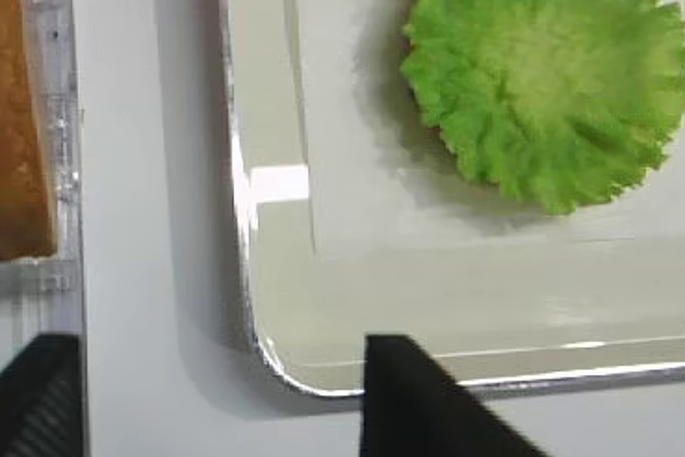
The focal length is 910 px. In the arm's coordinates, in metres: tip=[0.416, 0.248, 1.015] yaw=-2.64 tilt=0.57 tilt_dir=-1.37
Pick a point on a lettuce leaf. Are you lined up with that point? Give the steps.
Lettuce leaf: pixel (550, 69)
Going straight down, the gripper lands at: (109, 366)
Error right in the image: about 0.162 m
Error up in the image: about 0.111 m
Image right, in the arm's axes = (cos(yaw), sin(yaw)) = (cos(-2.64), sin(-2.64)) = (-0.877, -0.481)
Image up, in the arm's axes = (-sin(yaw), cos(yaw)) = (0.481, -0.877)
Move = error right * image right + error up * image up = 0.162 * (-0.877, -0.481) + 0.111 * (0.481, -0.877) = (-0.089, -0.175) m
Goal = tip + move = (0.416, 0.248) + (-0.089, -0.175) = (0.327, 0.073) m
Length of the move = sqrt((-0.089)^2 + (-0.175)^2) = 0.196 m
Lined up (within 0.02 m)? 0.196 >= 0.02, so no
